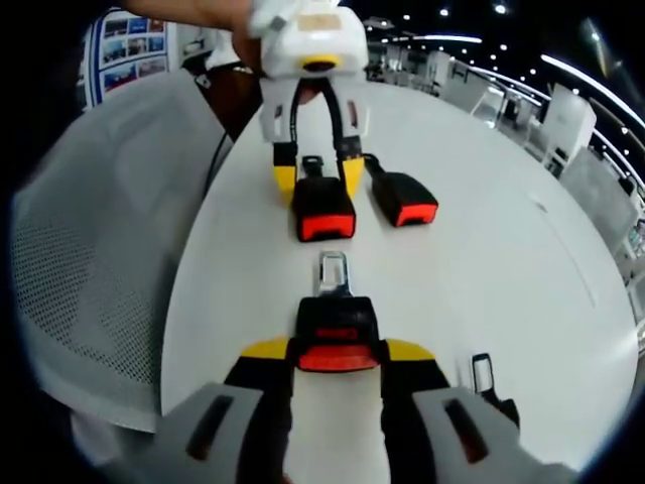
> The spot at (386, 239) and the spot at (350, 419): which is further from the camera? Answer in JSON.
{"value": "spot at (386, 239)"}
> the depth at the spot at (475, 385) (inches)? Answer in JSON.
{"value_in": 4.0}
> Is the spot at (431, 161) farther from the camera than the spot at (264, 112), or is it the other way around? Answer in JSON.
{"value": "spot at (431, 161)"}
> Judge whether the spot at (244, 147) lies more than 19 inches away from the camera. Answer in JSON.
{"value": false}
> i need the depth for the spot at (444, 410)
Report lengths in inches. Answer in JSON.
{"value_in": 1.7}
